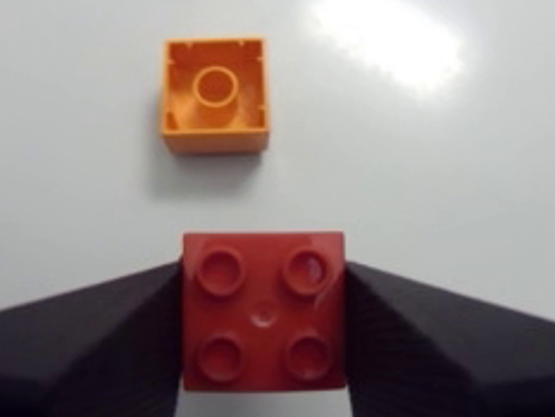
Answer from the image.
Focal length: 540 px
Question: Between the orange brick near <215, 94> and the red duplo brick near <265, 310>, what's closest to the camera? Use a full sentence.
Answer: Of the two, the orange brick near <215, 94> and the red duplo brick near <265, 310>, the one nearest the camera is the red duplo brick.

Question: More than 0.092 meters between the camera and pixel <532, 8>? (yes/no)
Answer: yes

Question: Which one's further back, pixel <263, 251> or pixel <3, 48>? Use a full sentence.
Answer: From the camera's viewpoint, the farther of pixel <263, 251> and pixel <3, 48> is pixel <3, 48>.

